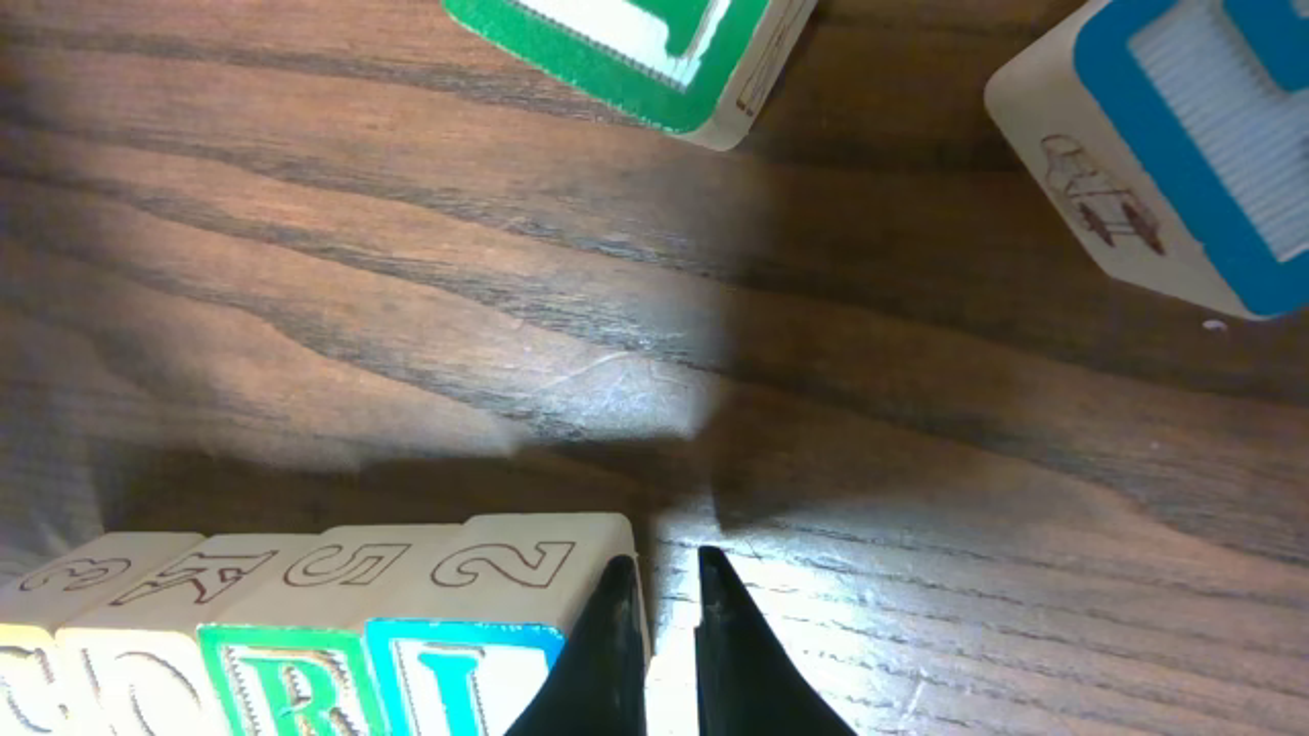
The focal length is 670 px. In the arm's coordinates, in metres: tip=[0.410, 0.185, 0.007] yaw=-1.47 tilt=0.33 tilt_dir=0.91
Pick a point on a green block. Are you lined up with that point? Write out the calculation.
Green block: at (260, 657)
Spot straight below the gripper: (669, 557)
Error right in the image ≈ -0.049 m
Error up in the image ≈ -0.003 m
Image right, in the arm's axes = (cos(yaw), sin(yaw)) = (cos(-1.47), sin(-1.47)) = (0.101, -0.995)
Image up, in the arm's axes = (-sin(yaw), cos(yaw)) = (0.995, 0.101)
Move = error right × image right + error up × image up = -0.049 × (0.101, -0.995) + (-0.003) × (0.995, 0.101) = (-0.008, 0.048) m
Target = tip + move = (0.410, 0.185) + (-0.008, 0.048) = (0.402, 0.233) m
Length of the move = √((-0.008)² + 0.048²) = 0.049 m
Lined up (within 0.02 m)? 0.049 ≥ 0.02, so no
